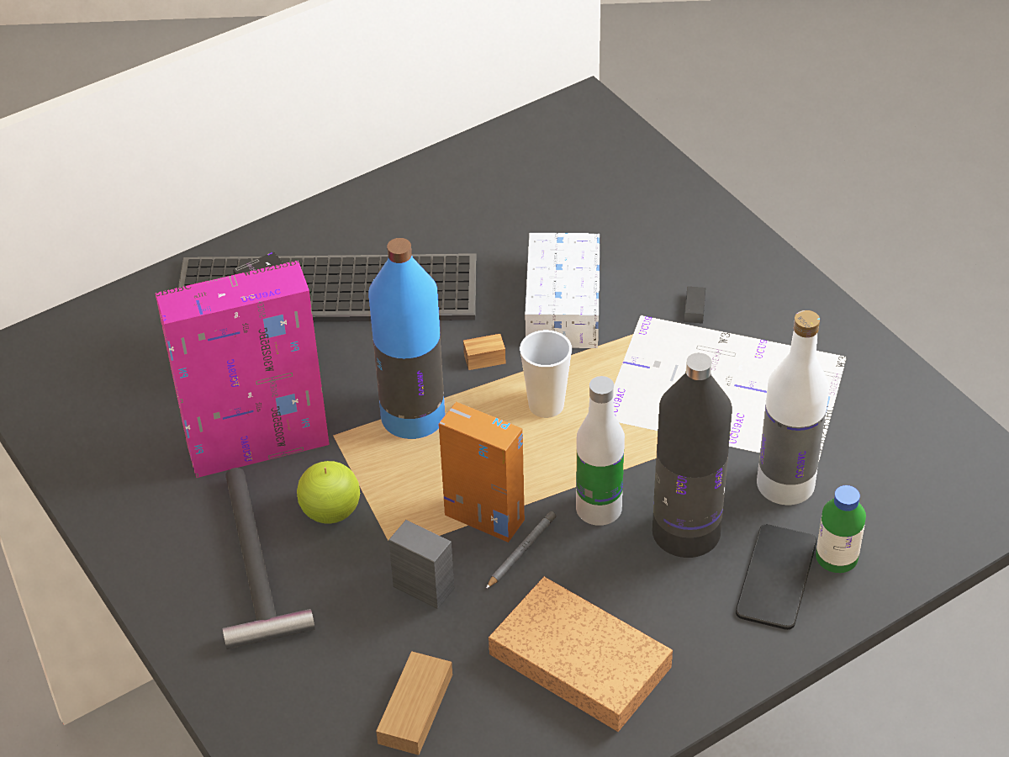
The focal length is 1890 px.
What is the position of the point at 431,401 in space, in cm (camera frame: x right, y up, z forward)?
(-9.7, -3.1, 252.0)

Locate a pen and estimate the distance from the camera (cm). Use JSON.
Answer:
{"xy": [521, 548], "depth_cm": 240.7}

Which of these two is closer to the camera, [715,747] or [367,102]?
[367,102]

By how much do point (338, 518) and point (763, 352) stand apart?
0.66 meters

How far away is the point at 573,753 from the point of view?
7.242ft

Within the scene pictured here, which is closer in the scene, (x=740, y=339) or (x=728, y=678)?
(x=728, y=678)

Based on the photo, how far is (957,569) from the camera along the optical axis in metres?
2.38

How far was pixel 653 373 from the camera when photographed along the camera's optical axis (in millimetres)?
2632

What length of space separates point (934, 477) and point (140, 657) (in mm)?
1049

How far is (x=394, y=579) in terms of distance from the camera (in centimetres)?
236.8

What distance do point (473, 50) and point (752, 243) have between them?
527mm

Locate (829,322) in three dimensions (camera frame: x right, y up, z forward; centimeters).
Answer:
(46.3, 8.0, 269.5)

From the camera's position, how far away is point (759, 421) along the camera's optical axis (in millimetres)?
2564

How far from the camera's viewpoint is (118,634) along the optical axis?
10.797 ft

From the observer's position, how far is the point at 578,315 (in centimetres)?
262.3

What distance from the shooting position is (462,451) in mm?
2346

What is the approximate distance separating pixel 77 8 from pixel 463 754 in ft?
10.25
